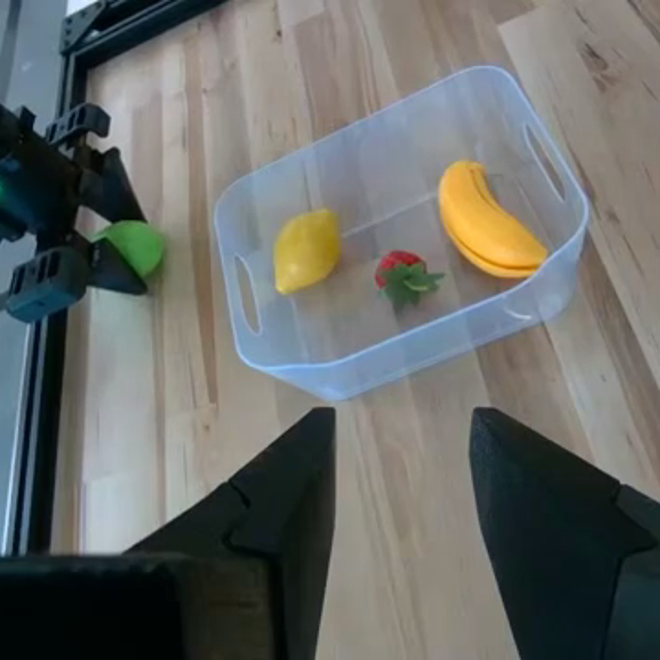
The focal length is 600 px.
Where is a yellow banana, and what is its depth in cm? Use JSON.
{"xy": [484, 219], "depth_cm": 34.4}
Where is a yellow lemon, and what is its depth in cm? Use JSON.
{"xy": [305, 248], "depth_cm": 39.8}
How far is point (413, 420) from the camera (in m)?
0.348
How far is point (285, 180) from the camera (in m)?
0.384
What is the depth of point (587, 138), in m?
0.393
